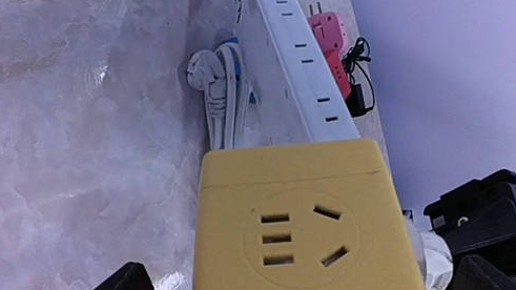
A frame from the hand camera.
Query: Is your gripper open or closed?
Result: Open
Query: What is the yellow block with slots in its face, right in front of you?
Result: It is an electrical socket adapter.
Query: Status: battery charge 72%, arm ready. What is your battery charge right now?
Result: My battery charge is 72%.
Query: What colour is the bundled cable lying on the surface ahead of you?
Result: White
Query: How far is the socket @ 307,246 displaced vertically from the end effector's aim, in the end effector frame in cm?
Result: Around 1.8 centimetres up, I think.
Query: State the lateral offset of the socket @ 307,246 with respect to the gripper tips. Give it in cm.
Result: It comes to 0.1 centimetres right.
